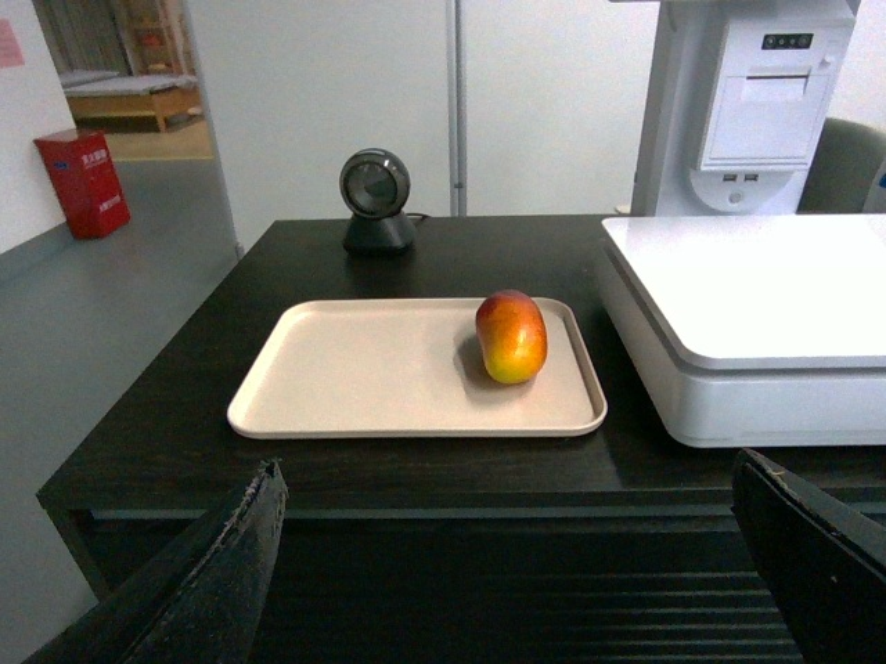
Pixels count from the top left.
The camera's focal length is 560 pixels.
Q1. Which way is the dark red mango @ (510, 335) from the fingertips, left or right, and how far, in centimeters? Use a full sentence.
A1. Compared with the fingertips, the dark red mango @ (510, 335) sits off to the side by 3.8 cm to the right.

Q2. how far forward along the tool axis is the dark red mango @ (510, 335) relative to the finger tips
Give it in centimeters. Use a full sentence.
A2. Only counting the approach direction, the dark red mango @ (510, 335) is forward of the fingertip plane by 32.3 cm.

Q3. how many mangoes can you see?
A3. there's just one mango.

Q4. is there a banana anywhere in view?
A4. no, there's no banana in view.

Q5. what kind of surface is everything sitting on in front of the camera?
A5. it's all on a dark, nearly black table or counter top.

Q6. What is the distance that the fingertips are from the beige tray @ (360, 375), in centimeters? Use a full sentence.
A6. Right now, the beige tray @ (360, 375) is 40.9 cm from the gripper tips.

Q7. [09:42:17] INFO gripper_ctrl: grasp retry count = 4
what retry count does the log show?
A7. 4 retries

